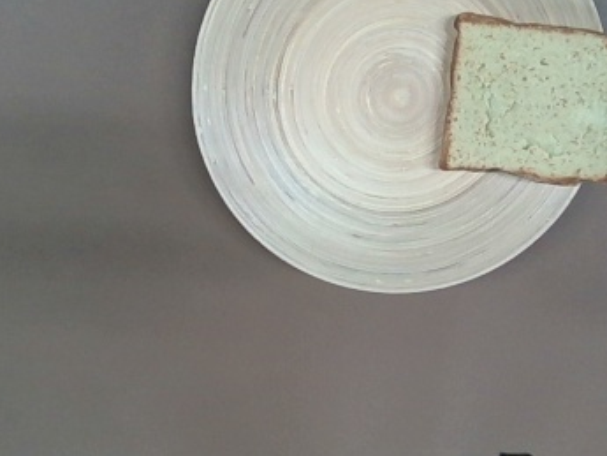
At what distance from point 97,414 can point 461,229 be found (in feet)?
1.210

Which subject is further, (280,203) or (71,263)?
(71,263)

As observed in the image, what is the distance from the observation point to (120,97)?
54.3 centimetres

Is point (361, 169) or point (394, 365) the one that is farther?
point (394, 365)

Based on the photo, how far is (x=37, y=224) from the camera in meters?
0.580

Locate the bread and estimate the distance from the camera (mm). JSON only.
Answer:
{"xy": [544, 104], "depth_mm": 474}

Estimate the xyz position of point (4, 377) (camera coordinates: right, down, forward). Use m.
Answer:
(-0.268, 0.134, 0.628)

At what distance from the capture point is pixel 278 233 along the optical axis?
1.747 feet

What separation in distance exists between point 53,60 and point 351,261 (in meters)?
0.279

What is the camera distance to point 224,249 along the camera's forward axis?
0.579m

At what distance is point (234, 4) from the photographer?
482mm

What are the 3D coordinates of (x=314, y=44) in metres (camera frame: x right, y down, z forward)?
(0.008, -0.137, 0.509)

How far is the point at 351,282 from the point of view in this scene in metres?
0.538

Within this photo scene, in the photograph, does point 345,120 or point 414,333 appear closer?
point 345,120

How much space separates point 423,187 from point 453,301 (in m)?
0.111

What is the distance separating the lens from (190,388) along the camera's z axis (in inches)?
24.42

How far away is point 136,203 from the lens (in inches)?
22.42

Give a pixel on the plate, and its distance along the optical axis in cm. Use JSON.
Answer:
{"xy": [356, 101], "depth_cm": 52.3}

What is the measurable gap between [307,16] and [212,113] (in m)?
0.100
